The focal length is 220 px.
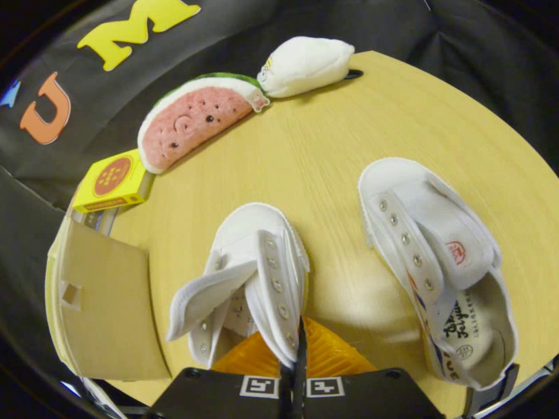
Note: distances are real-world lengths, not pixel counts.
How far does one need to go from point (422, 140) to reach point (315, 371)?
0.949ft

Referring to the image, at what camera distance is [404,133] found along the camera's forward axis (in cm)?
24.2

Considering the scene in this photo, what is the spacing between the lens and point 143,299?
0.255 meters

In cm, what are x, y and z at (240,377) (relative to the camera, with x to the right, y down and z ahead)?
(-1.8, 7.4, 6.1)

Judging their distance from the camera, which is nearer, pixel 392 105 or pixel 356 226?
pixel 356 226

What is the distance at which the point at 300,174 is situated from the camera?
273 millimetres

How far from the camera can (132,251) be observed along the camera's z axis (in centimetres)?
28.9

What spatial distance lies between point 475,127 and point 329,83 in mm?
274

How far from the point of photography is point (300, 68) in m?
0.304

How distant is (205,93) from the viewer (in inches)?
13.34

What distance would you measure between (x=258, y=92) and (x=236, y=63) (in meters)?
0.288

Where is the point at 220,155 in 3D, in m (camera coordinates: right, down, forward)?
(-0.107, -0.113, 0.384)

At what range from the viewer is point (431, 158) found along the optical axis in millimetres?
206

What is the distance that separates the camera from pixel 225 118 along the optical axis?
0.382 m

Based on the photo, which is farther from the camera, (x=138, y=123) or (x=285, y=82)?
(x=138, y=123)

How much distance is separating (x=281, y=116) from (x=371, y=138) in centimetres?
18.5

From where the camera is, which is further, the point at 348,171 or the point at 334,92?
the point at 334,92

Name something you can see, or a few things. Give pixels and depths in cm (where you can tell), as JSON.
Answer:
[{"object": "white plush toy", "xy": [305, 65], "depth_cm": 29.9}, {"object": "small yellow box", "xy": [114, 180], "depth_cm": 42.7}, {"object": "cardboard box", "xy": [108, 313]}, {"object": "watermelon-slice plush toy", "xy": [194, 120], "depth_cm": 36.4}, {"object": "wooden table", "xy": [377, 127], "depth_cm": 26.7}]
